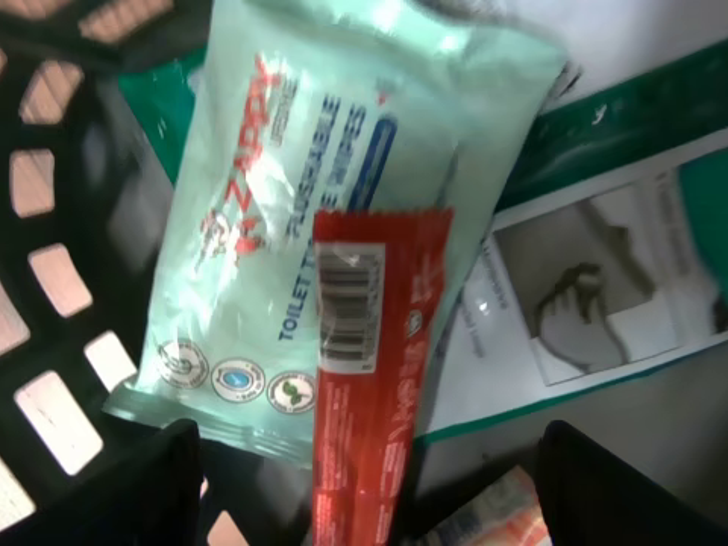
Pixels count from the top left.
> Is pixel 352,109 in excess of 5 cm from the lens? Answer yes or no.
yes
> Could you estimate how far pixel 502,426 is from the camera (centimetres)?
Depth: 16.2 cm.
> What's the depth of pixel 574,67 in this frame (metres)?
Somewhere near 0.122 m.
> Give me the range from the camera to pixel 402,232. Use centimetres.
It's roughly 11.1 cm from the lens.
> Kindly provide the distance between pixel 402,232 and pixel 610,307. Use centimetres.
Around 7.0 cm, point to point.
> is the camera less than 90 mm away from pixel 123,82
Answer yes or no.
no
